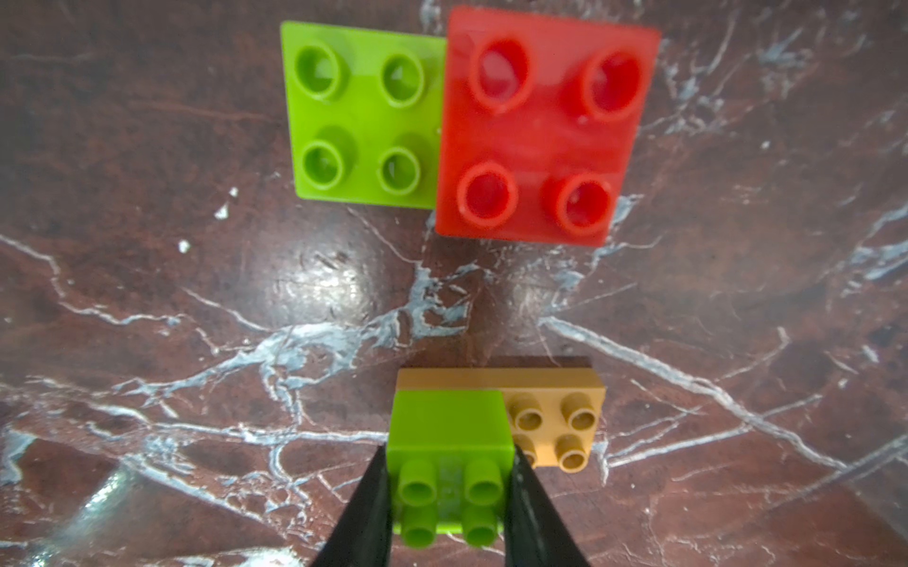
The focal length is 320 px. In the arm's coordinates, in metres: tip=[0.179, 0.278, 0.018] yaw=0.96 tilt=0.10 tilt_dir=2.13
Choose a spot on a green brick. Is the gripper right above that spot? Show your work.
Green brick: pixel (450, 426)
Where the gripper would land: (448, 460)
Gap right in the image ≈ 0.000 m
Gap up in the image ≈ 0.017 m
Image right, in the arm's axes = (cos(yaw), sin(yaw)) = (cos(0.96), sin(0.96)) = (0.574, 0.819)
Image up, in the arm's axes = (-sin(yaw), cos(yaw)) = (-0.819, 0.574)
Move = gap right × image right + gap up × image up = 0.000 × (0.574, 0.819) + 0.017 × (-0.819, 0.574) = (-0.014, 0.010) m
Goal = tip + move = (0.179, 0.278) + (-0.014, 0.010) = (0.165, 0.288) m
Length of the move = √((-0.014)² + 0.010²) = 0.017 m
Lined up (within 0.02 m)? 0.017 < 0.02, so yes
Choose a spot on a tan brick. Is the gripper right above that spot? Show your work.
Tan brick: pixel (554, 416)
Where the gripper would land: (448, 460)
Gap right in the image ≈ 0.034 m
Gap up in the image ≈ 0.008 m
Image right, in the arm's axes = (cos(yaw), sin(yaw)) = (cos(0.96), sin(0.96)) = (0.574, 0.819)
Image up, in the arm's axes = (-sin(yaw), cos(yaw)) = (-0.819, 0.574)
Move = gap right × image right + gap up × image up = 0.034 × (0.574, 0.819) + 0.008 × (-0.819, 0.574) = (0.013, 0.032) m
Goal = tip + move = (0.179, 0.278) + (0.013, 0.032) = (0.192, 0.310) m
Length of the move = √(0.013² + 0.032²) = 0.035 m
Lined up (within 0.02 m)? 0.035 ≥ 0.02, so no
